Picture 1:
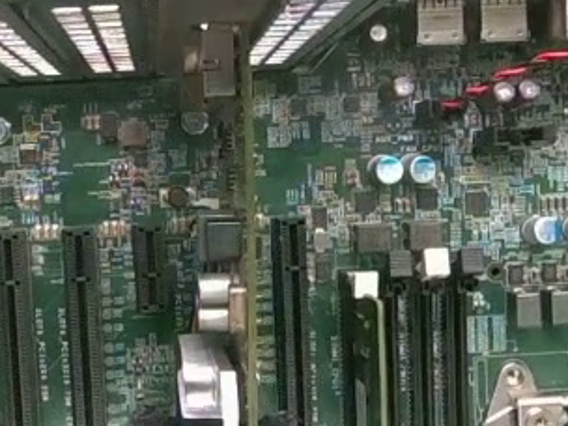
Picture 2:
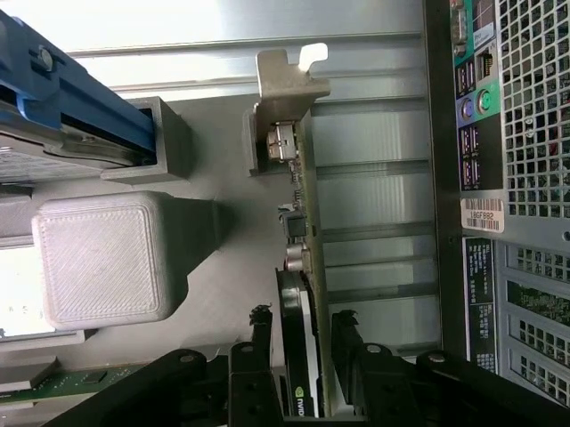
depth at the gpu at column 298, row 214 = 14.2 centimetres
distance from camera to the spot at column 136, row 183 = 19.9 centimetres
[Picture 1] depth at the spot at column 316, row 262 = 22.4 centimetres
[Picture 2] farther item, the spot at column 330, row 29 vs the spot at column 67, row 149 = The spot at column 330, row 29
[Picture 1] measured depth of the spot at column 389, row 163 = 21.8 centimetres
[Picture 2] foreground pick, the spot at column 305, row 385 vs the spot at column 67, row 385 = The spot at column 305, row 385
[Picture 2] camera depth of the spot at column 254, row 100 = 21.2 centimetres
